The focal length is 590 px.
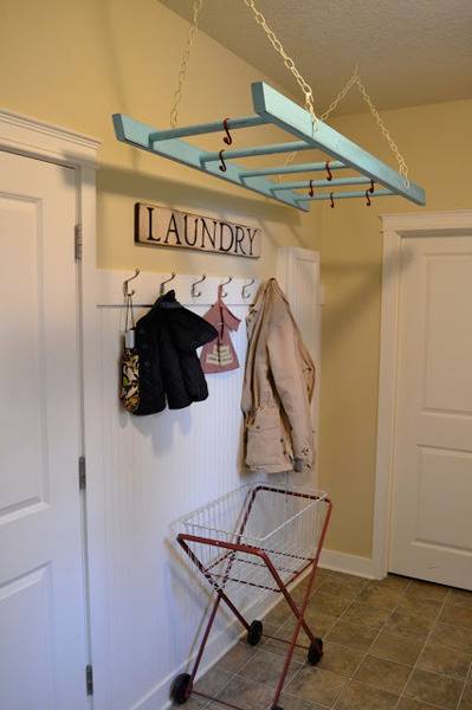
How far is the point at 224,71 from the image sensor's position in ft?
8.42

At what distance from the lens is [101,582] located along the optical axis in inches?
79.6

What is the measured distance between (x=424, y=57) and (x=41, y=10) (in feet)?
5.60

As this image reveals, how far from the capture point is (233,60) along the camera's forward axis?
8.64ft

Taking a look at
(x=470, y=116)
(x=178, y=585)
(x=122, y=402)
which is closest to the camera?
(x=122, y=402)

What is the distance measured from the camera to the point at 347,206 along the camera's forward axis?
348 cm

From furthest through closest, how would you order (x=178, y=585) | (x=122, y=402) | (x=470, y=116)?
(x=470, y=116) → (x=178, y=585) → (x=122, y=402)

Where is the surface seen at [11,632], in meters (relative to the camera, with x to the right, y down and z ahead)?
(-0.65, 0.80, 1.72)

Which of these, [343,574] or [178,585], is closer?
[178,585]

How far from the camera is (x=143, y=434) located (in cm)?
218

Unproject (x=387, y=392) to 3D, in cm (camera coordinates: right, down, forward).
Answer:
(88, 22, 344)

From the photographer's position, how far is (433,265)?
333 cm

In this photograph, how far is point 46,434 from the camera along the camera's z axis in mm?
1795

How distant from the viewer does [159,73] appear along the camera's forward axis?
7.09 ft

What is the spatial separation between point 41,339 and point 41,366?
81mm

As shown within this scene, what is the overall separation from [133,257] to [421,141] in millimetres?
1965

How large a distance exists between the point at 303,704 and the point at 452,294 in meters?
2.17

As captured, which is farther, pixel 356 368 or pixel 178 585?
pixel 356 368

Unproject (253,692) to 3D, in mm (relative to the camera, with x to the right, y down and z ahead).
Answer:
(73, 1398, 2461)

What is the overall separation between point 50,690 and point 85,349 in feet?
3.50

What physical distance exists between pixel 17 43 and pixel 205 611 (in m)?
2.26

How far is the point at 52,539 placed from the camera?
184 cm
